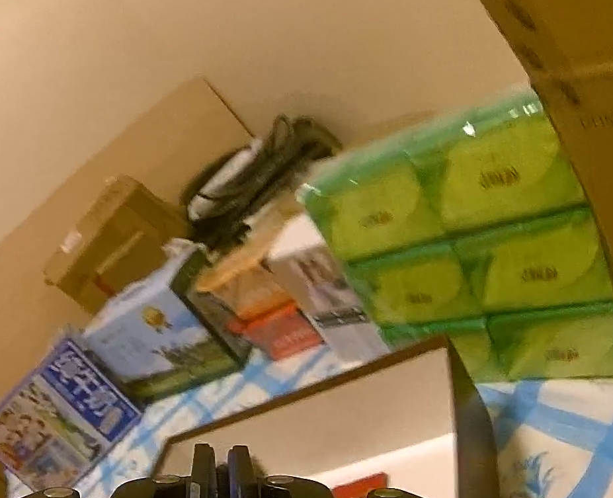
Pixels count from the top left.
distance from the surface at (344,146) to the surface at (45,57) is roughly 1.1 m
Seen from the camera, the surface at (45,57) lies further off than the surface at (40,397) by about 0.7 m.
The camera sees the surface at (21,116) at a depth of 1.5 m.
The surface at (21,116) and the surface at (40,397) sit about 1.1 m from each other.
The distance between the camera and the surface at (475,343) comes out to 0.5 m.
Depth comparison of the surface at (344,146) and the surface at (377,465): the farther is the surface at (344,146).
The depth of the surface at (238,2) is 1.3 m.
